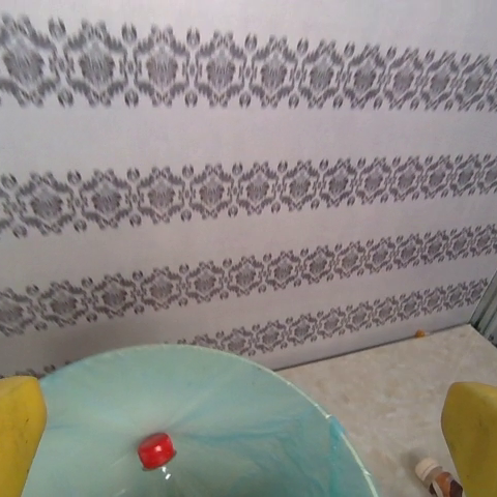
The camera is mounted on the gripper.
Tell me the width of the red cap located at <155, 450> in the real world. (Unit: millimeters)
30 millimeters

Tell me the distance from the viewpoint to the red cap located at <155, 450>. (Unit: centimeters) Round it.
36 centimeters

